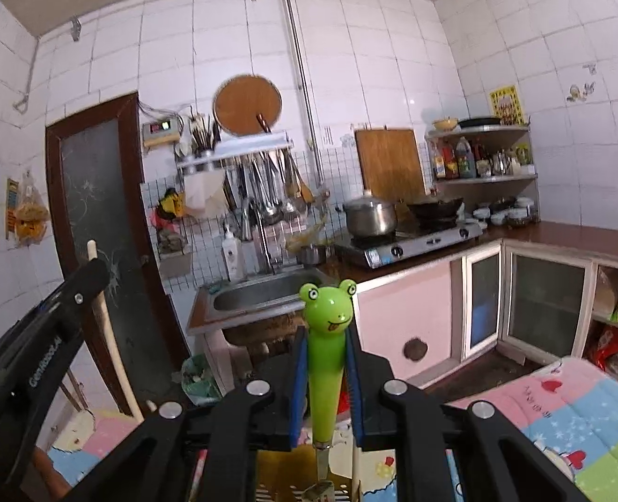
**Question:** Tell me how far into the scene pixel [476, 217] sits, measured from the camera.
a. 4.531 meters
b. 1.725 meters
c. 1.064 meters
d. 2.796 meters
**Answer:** b. 1.725 meters

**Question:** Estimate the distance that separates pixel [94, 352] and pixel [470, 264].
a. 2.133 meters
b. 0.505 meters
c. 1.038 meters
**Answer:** a. 2.133 meters

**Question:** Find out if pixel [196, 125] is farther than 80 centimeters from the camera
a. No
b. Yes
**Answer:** b. Yes

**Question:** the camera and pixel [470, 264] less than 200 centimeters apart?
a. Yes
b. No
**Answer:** a. Yes

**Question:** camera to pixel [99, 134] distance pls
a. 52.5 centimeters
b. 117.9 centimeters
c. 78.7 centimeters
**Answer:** b. 117.9 centimeters

